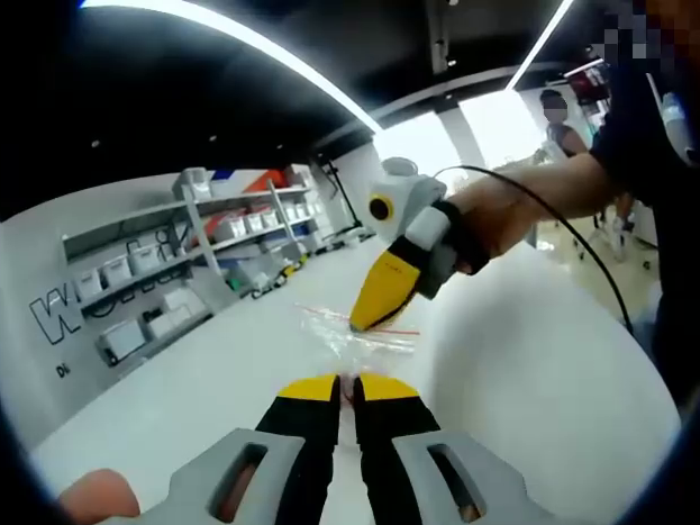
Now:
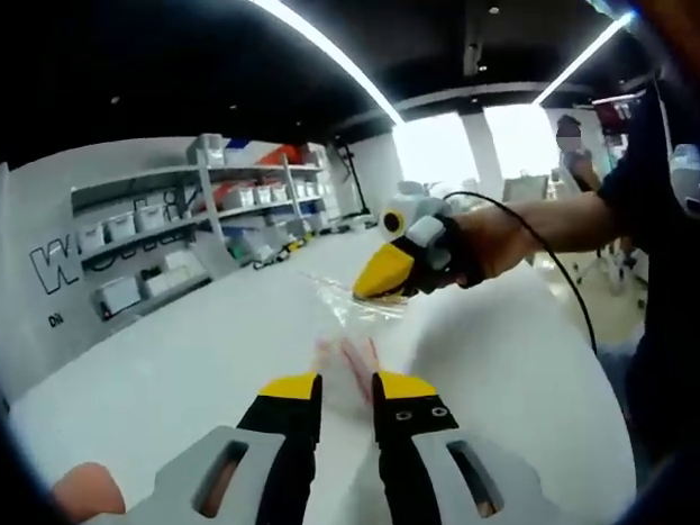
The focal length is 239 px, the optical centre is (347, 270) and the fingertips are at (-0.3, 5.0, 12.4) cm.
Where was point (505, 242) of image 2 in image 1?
[507, 217]
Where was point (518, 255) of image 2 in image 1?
[524, 227]
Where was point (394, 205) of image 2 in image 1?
[380, 189]
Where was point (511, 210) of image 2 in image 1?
[511, 179]
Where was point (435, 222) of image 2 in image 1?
[436, 215]
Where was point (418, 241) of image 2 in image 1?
[421, 243]
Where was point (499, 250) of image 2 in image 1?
[502, 226]
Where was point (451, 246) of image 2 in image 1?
[454, 240]
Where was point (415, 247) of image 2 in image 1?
[418, 252]
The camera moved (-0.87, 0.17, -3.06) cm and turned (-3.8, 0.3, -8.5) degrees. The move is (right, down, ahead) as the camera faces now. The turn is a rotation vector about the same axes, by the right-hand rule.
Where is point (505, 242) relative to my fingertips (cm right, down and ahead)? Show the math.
In image 1: (507, 217)
Lens distortion: too large to triangulate
Depth by eye: about 20.3 cm
Right of the camera: about 16.0 cm
Down from the camera: about -2.9 cm
Offset = (right, down, depth) - fingertips = (16.0, -2.9, 20.3) - (-0.3, 5.0, 12.4) = (16.3, -7.9, 7.9) cm
Is that point where the fingertips would close? no
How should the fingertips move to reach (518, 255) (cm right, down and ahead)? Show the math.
In image 1: (524, 227)
Lens distortion: too large to triangulate
Depth by eye: about 20.8 cm
Right of the camera: about 18.4 cm
Down from the camera: about -1.6 cm
Offset = (right, down, depth) - fingertips = (18.4, -1.6, 20.8) - (-0.3, 5.0, 12.4) = (18.7, -6.6, 8.4) cm
Is that point where the fingertips would close? no
